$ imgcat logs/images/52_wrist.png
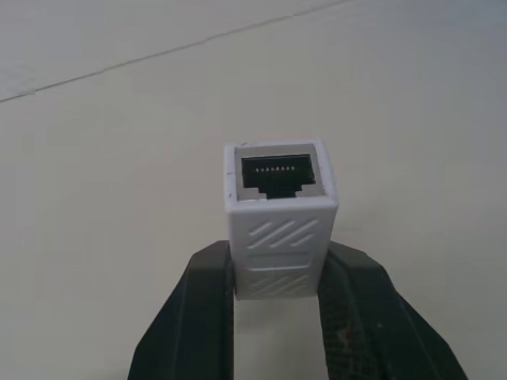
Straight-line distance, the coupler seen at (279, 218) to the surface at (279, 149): 16 mm.
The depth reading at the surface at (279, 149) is 87 mm.
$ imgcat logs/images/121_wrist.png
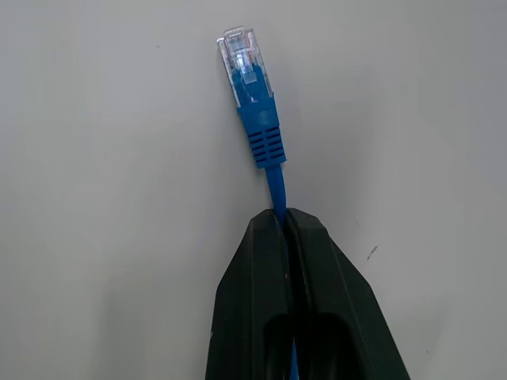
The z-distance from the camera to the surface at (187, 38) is 102 mm.
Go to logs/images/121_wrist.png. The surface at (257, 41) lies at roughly 103 mm from the camera.
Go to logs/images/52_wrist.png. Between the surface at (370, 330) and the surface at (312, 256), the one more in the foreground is the surface at (370, 330).
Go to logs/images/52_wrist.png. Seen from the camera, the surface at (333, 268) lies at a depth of 82 mm.
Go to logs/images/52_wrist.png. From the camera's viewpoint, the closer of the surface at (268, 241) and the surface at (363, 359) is the surface at (363, 359).
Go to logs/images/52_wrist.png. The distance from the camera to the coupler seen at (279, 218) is 80 mm.
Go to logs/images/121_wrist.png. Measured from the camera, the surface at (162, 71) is 103 mm away.
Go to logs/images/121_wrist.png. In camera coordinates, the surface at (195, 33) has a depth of 101 mm.
